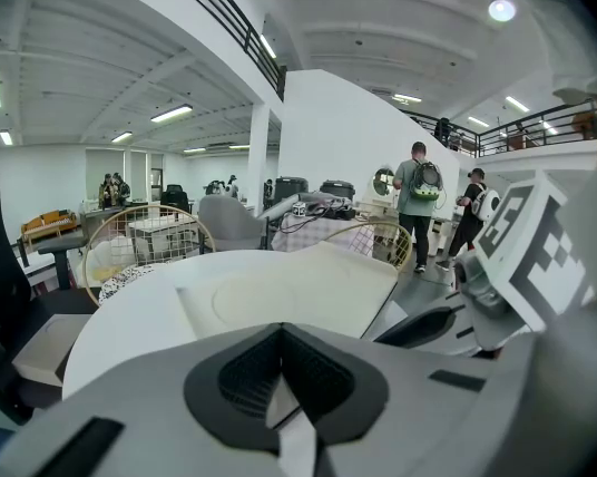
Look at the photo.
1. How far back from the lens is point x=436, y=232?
9.3 ft
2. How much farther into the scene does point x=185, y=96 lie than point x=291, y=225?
3.5 ft
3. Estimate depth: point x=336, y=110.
10.2 ft
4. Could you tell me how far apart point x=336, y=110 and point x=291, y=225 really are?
11.1 ft
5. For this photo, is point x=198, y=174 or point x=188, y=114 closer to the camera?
point x=188, y=114
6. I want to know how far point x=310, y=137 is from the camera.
10.9 ft
